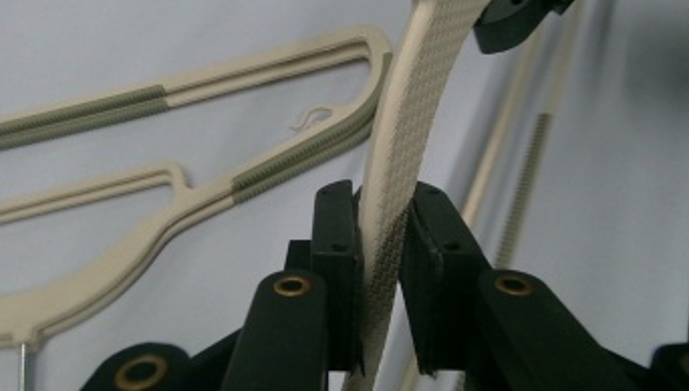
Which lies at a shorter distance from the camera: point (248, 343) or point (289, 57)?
point (248, 343)
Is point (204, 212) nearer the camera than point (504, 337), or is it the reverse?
point (504, 337)
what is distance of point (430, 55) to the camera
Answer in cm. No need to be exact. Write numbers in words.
nine centimetres
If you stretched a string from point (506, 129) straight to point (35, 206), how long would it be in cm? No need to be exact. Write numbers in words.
twenty-six centimetres
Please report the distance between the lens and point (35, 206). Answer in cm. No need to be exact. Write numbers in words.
twenty-two centimetres
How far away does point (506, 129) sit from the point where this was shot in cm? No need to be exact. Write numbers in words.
twenty-five centimetres
